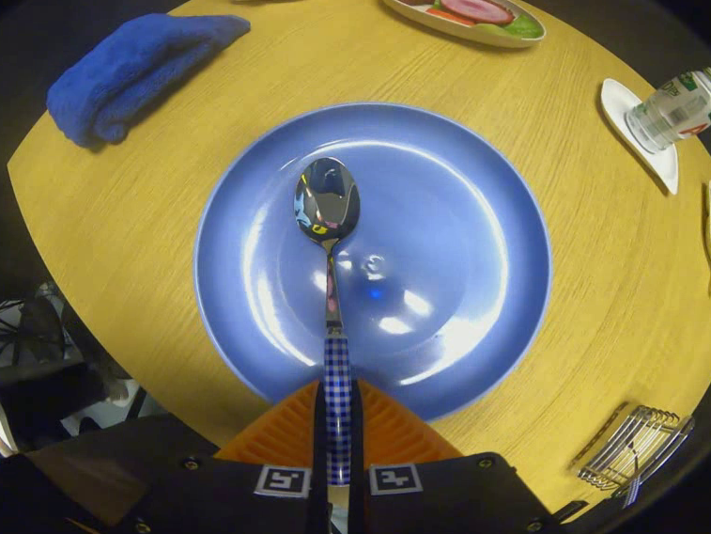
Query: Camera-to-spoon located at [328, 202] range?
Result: 16.0 centimetres
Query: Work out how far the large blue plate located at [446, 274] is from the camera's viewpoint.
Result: 17.5 centimetres
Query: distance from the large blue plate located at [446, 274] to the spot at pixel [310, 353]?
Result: 9.4 centimetres
